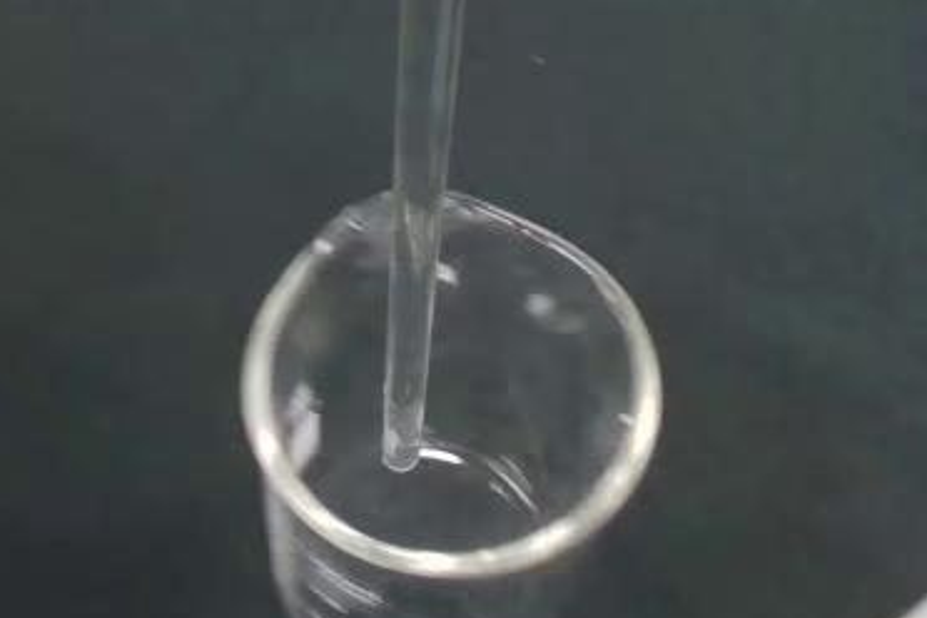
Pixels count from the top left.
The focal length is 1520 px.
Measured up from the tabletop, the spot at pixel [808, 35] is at 0.0 inches.
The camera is 12.9 inches above the tabletop.
